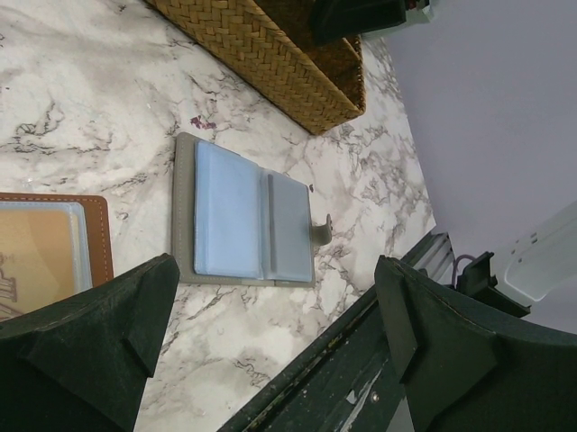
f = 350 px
Based on this photo, what's the distance between the spot at x=449, y=339 and the spot at x=48, y=171 in millimeters? Reply in plain English.

Straight line: 196 millimeters.

From the camera, how far is the spot at x=128, y=159 in millimeters? Reply in plain English.

The camera is 217 millimeters from the spot at x=128, y=159.

If I drew a straight line from the spot at x=445, y=180 to the spot at x=128, y=159, how long would it be in millimeters? Reply in plain English.

roughly 687 millimeters

In terms of distance from the camera, by what margin does the spot at x=485, y=216 exceed the spot at x=259, y=355 in millimeters? Reply in plain English.

By about 453 millimeters.

What is the distance between the spot at x=485, y=216 and the spot at x=259, y=355, measured point to point in millimeters? Reply in plain English.

About 632 millimeters, straight-line.

distance camera the spot at x=449, y=339
Measure in millimeters. Reply in plain English.

Approximately 86 millimeters.

What distance is the spot at x=252, y=31 from the camera at in millimeters? Reply in plain English.

Maybe 268 millimeters.

